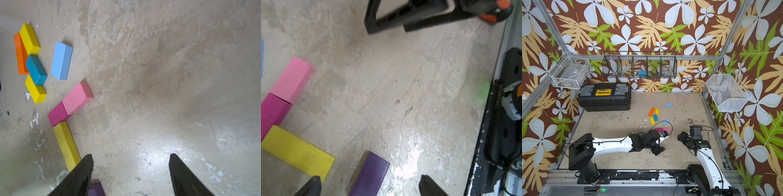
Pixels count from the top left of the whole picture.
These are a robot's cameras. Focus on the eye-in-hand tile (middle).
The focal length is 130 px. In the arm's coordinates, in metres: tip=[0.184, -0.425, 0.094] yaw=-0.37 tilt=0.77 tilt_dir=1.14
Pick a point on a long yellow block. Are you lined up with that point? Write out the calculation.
Long yellow block: pixel (297, 150)
Where the gripper would land, going straight down: (369, 171)
Error right in the image ≈ -0.089 m
Error up in the image ≈ 0.022 m
Image right, in the arm's axes = (cos(yaw), sin(yaw)) = (cos(-0.37), sin(-0.37)) = (0.932, -0.362)
Image up, in the arm's axes = (-sin(yaw), cos(yaw)) = (0.362, 0.932)
Move = error right × image right + error up × image up = -0.089 × (0.932, -0.362) + 0.022 × (0.362, 0.932) = (-0.075, 0.053) m
New position = tip + move = (0.184, -0.425) + (-0.075, 0.053) = (0.109, -0.372) m
Distance to move = √((-0.075)² + 0.053²) = 0.092 m
Lined up (within 0.02 m)? 0.092 ≥ 0.02, so no
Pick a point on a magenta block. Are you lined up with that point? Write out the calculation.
Magenta block: pixel (265, 119)
Where the gripper would land, going straight down: (369, 171)
Error right in the image ≈ -0.133 m
Error up in the image ≈ 0.059 m
Image right, in the arm's axes = (cos(yaw), sin(yaw)) = (cos(-0.37), sin(-0.37)) = (0.932, -0.362)
Image up, in the arm's axes = (-sin(yaw), cos(yaw)) = (0.362, 0.932)
Move = error right × image right + error up × image up = -0.133 × (0.932, -0.362) + 0.059 × (0.362, 0.932) = (-0.103, 0.103) m
New position = tip + move = (0.184, -0.425) + (-0.103, 0.103) = (0.081, -0.322) m
Distance to move = √((-0.103)² + 0.103²) = 0.146 m
Lined up (within 0.02 m)? 0.146 ≥ 0.02, so no
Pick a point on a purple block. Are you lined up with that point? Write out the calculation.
Purple block: pixel (367, 185)
Where the gripper would land, going straight down: (369, 171)
Error right in the image ≈ -0.002 m
Error up in the image ≈ -0.015 m
Image right, in the arm's axes = (cos(yaw), sin(yaw)) = (cos(-0.37), sin(-0.37)) = (0.932, -0.362)
Image up, in the arm's axes = (-sin(yaw), cos(yaw)) = (0.362, 0.932)
Move = error right × image right + error up × image up = -0.002 × (0.932, -0.362) + (-0.015) × (0.362, 0.932) = (-0.007, -0.013) m
New position = tip + move = (0.184, -0.425) + (-0.007, -0.013) = (0.177, -0.438) m
Distance to move = √((-0.007)² + (-0.013)²) = 0.015 m
Lined up (within 0.02 m)? 0.015 < 0.02, so yes
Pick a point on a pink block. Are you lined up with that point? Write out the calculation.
Pink block: pixel (292, 79)
Where the gripper would land, going straight down: (369, 171)
Error right in the image ≈ -0.108 m
Error up in the image ≈ 0.112 m
Image right, in the arm's axes = (cos(yaw), sin(yaw)) = (cos(-0.37), sin(-0.37)) = (0.932, -0.362)
Image up, in the arm's axes = (-sin(yaw), cos(yaw)) = (0.362, 0.932)
Move = error right × image right + error up × image up = -0.108 × (0.932, -0.362) + 0.112 × (0.362, 0.932) = (-0.060, 0.143) m
New position = tip + move = (0.184, -0.425) + (-0.060, 0.143) = (0.124, -0.282) m
Distance to move = √((-0.060)² + 0.143²) = 0.155 m
Lined up (within 0.02 m)? 0.155 ≥ 0.02, so no
